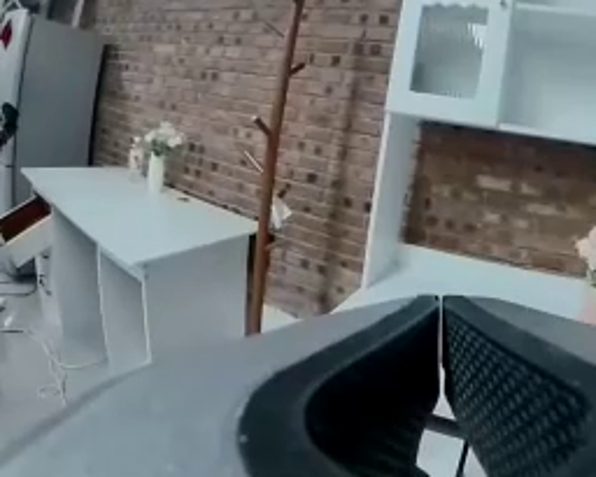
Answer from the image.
### Between the surface at (x=408, y=54) and the surface at (x=210, y=243), what's the distance, in m? Digits only.
0.91

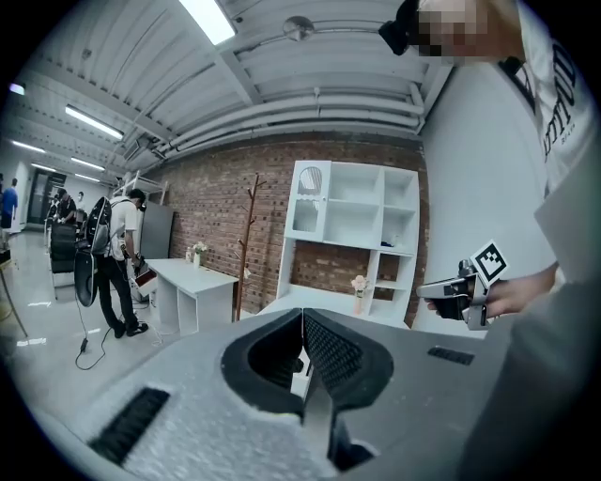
### Between the surface at (x=188, y=170) and the surface at (x=294, y=207), what's the distance, in m? Digits only.
2.20

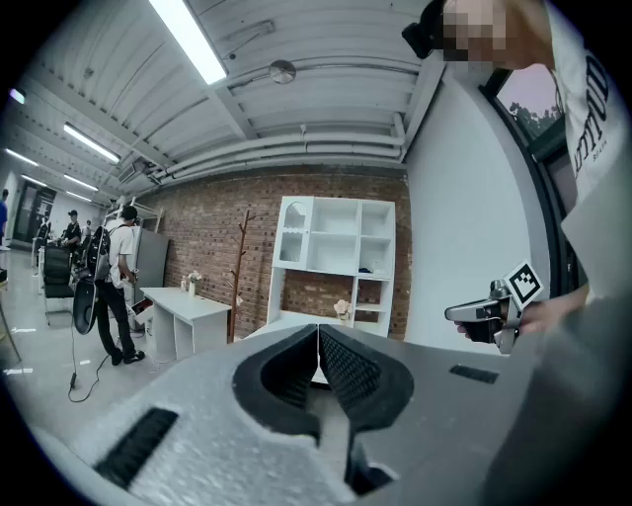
### Between the surface at (x=187, y=226) and the surface at (x=331, y=369), what's the distance, in m? Digits only.
2.67

